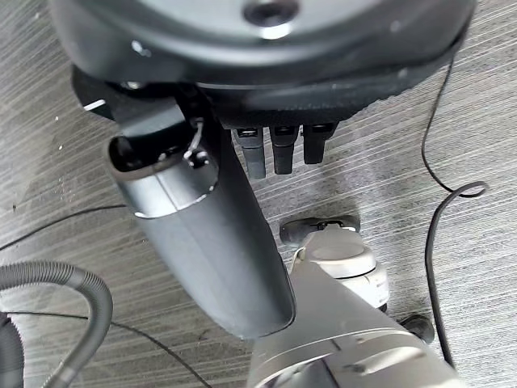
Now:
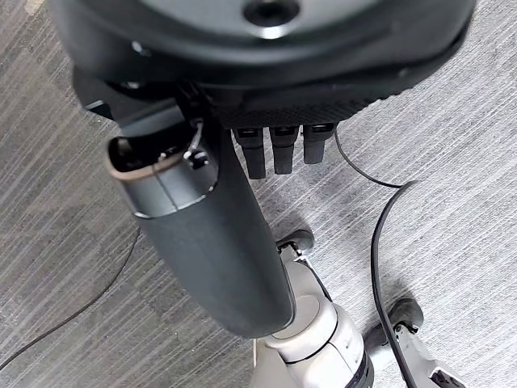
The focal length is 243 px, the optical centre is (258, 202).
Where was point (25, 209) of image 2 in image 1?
hidden
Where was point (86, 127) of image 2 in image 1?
hidden
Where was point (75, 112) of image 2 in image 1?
hidden
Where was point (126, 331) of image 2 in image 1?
hidden
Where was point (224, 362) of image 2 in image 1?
hidden
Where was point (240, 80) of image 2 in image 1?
on the gripper
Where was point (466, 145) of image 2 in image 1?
out of view
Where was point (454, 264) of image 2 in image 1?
[488, 304]
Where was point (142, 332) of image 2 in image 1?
hidden
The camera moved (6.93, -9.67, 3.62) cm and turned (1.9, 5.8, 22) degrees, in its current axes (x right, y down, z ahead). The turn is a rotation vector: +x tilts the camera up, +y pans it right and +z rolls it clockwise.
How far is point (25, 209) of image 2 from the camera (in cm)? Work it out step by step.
In image 1: hidden, so can't triangulate
Depth ≈ 65.0 cm
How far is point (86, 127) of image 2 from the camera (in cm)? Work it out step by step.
In image 1: hidden, so can't triangulate
Depth ≈ 59.2 cm
